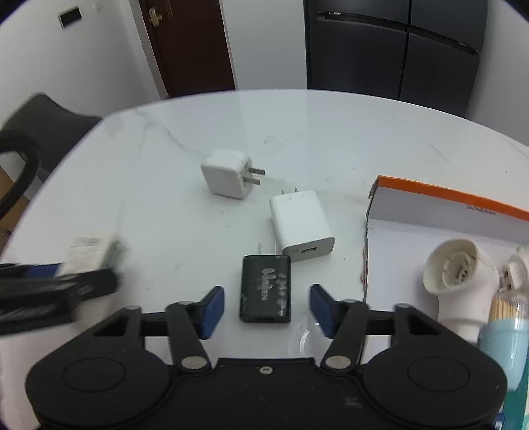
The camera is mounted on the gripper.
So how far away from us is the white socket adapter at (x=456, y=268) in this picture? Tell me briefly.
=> Around 5.1 in.
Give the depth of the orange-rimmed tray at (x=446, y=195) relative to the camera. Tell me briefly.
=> 6.4 in.
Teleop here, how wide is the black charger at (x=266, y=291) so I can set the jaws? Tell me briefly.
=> Around 1.3 in, I'd say.
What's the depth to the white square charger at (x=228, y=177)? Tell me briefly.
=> 8.5 in from the camera.
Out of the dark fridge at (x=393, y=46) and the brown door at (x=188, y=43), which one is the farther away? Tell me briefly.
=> The brown door sits farther back.
